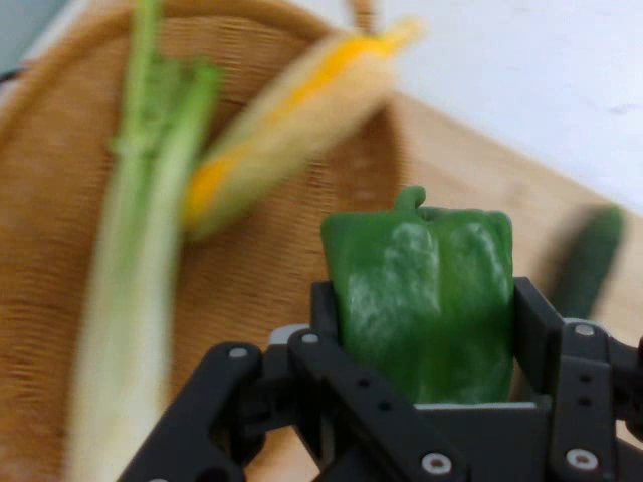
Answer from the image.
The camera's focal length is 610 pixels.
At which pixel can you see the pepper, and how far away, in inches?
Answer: (422, 301), 6.7 inches
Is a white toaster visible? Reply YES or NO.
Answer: NO.
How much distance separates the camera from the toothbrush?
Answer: Toothbrush not visible.
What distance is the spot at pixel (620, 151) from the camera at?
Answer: About 20.1 inches.
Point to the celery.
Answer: (136, 271)
